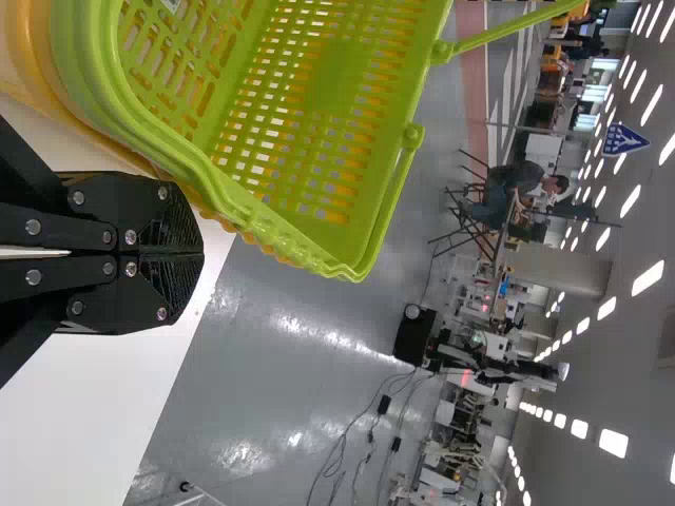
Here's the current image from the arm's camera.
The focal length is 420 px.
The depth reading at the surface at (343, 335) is 2.94 m.
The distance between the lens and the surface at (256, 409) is 2.11 m.
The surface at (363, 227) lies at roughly 0.34 m from the camera.
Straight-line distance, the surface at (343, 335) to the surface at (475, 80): 3.49 m.
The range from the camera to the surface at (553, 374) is 3.84 m.
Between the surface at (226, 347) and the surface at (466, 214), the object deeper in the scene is the surface at (466, 214).
